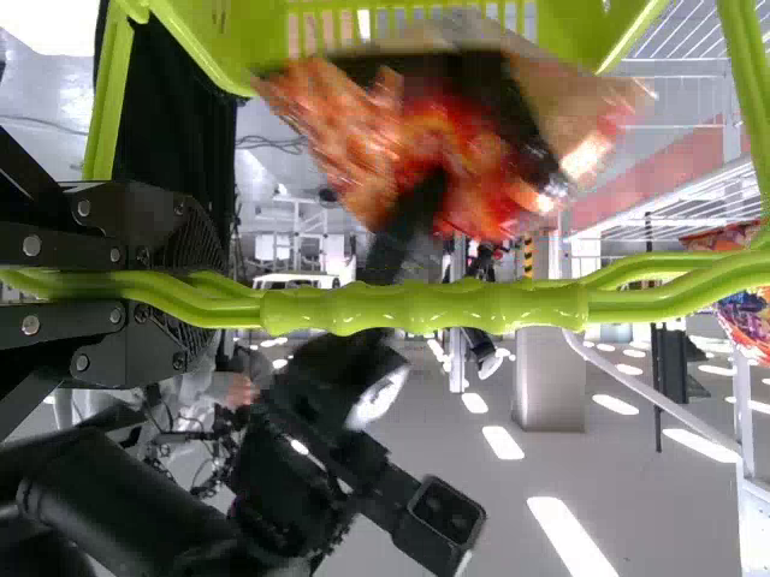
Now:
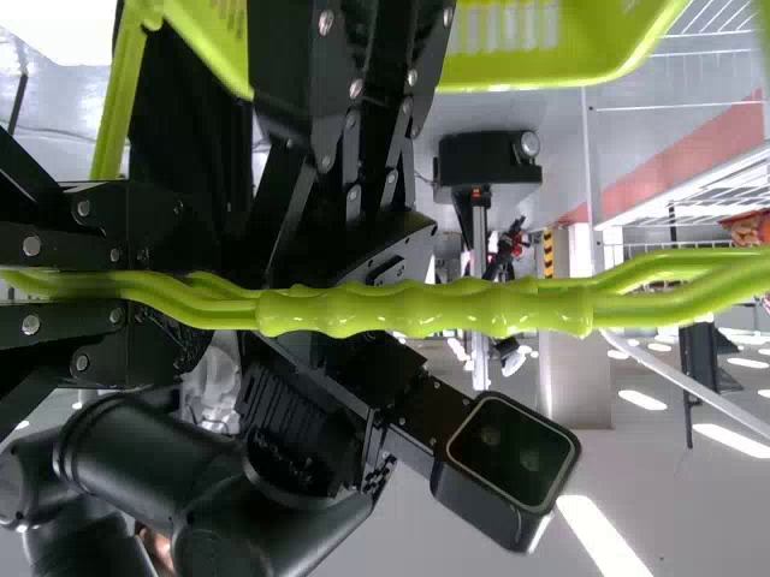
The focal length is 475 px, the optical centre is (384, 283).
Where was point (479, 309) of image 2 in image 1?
moved
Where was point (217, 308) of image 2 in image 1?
moved
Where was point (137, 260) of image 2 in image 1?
on the gripper
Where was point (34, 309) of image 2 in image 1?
on the gripper
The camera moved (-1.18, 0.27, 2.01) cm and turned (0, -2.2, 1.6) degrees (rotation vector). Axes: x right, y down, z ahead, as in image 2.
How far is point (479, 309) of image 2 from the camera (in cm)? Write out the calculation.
Match in image 1: it moved, so can't triangulate
Depth by eye ~ 11.0 cm
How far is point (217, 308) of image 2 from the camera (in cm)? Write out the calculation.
Match in image 1: it moved, so can't triangulate
Depth by eye ~ 13.0 cm
